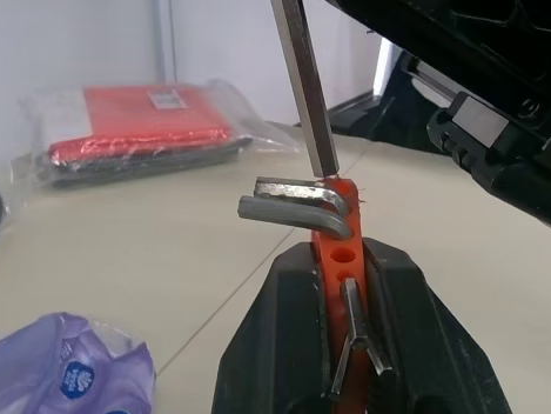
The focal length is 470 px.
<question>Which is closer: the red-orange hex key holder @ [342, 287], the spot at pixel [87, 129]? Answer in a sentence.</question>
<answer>Between the red-orange hex key holder @ [342, 287] and the spot at pixel [87, 129], the lens is nearest to the red-orange hex key holder @ [342, 287].</answer>
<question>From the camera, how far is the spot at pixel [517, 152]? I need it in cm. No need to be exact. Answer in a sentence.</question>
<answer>The z-distance from the camera to the spot at pixel [517, 152] is 10cm.</answer>
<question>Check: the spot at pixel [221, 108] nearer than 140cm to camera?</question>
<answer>Yes.</answer>
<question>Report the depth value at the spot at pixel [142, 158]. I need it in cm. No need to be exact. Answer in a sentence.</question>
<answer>The camera is separated from the spot at pixel [142, 158] by 56cm.</answer>
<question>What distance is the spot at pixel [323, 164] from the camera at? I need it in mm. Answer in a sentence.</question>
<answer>Seen from the camera, the spot at pixel [323, 164] lies at a depth of 95mm.</answer>
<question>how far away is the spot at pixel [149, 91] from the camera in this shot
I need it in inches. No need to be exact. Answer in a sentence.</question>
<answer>The distance between the lens and the spot at pixel [149, 91] is 26in.</answer>
